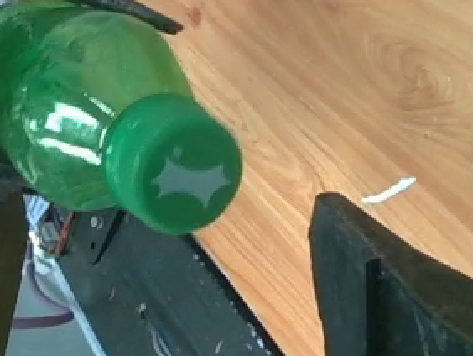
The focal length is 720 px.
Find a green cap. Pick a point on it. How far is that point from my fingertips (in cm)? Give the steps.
Where the fingertips would meet: pixel (165, 199), depth ≈ 14.9 cm
Green cap: pixel (168, 148), depth ≈ 16.0 cm
Forward = object depth - fingertip depth = 16.0 - 14.9 = 1.1 cm
Right of the fingertips ≈ 0.0 cm
Down from the fingertips ≈ -1.0 cm
Straight-line distance = sqrt(forward^2 + right^2 + down^2) = sqrt(1.1^2 + 0.0^2 + (-1.0)^2) = 1.5 cm
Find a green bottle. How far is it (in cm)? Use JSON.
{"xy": [104, 131], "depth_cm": 17.6}
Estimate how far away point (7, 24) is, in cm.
22.6
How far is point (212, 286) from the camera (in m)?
0.45
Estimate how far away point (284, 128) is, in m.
0.42
